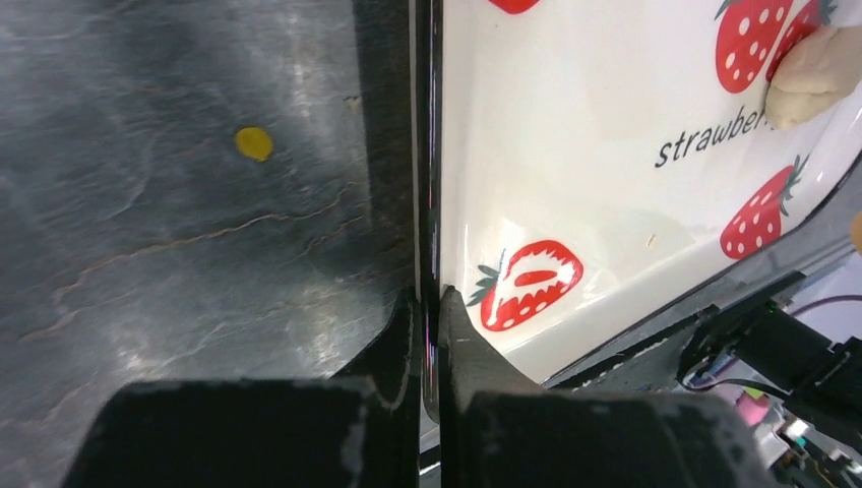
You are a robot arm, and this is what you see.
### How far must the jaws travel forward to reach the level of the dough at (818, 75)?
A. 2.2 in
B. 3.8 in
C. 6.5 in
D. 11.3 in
B

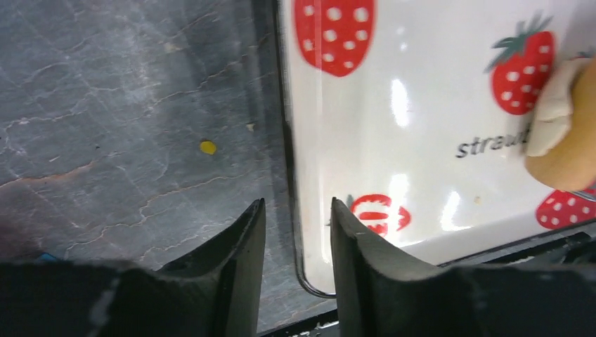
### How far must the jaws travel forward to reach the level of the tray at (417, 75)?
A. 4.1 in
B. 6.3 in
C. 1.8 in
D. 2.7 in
D

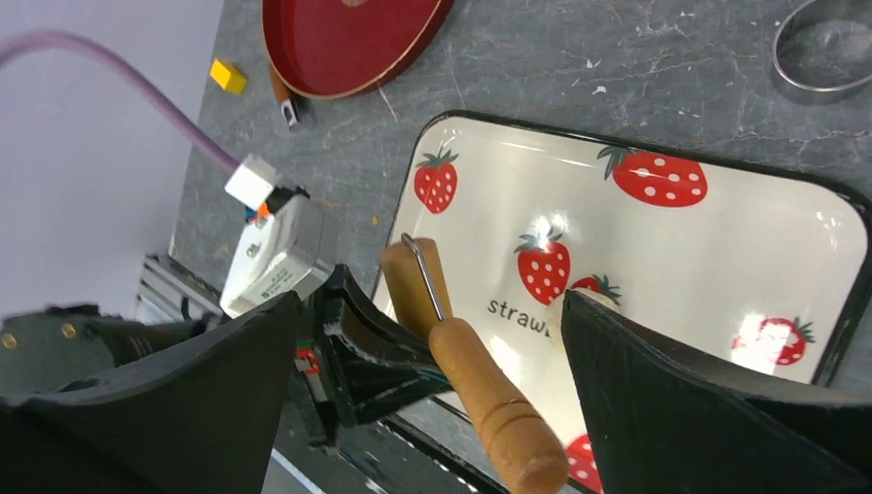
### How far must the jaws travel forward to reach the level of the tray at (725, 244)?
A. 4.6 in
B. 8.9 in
A

